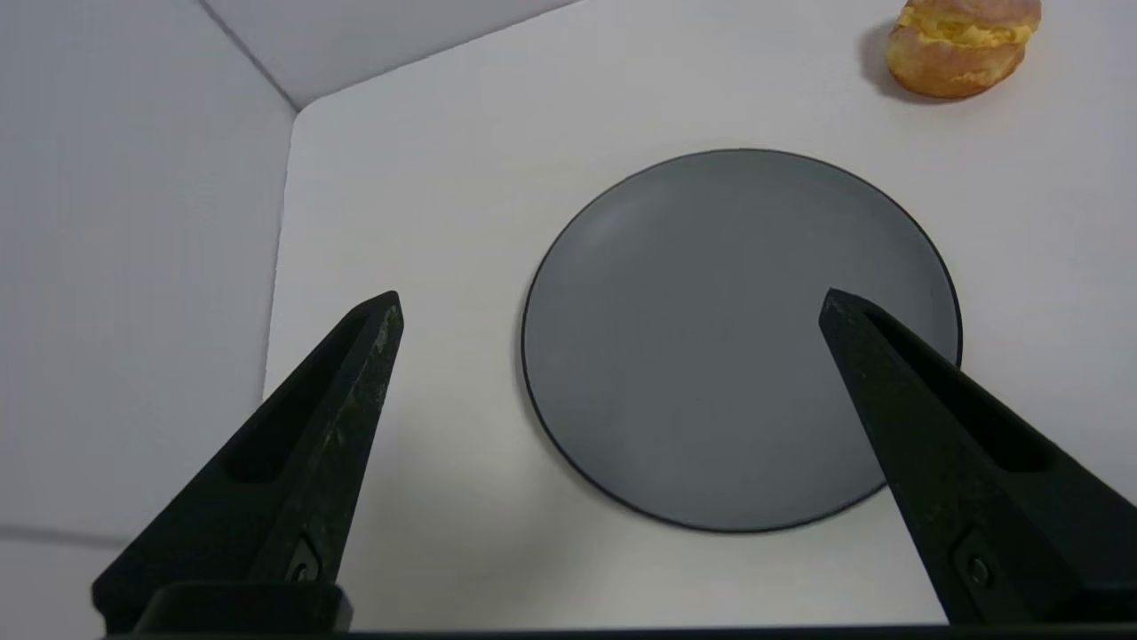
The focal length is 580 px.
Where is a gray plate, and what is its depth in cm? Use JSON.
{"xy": [711, 268], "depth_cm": 33.7}
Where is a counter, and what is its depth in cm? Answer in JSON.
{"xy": [426, 161], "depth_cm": 46.3}
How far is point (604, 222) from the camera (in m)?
0.361
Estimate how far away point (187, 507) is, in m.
0.069
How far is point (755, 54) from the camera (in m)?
0.410
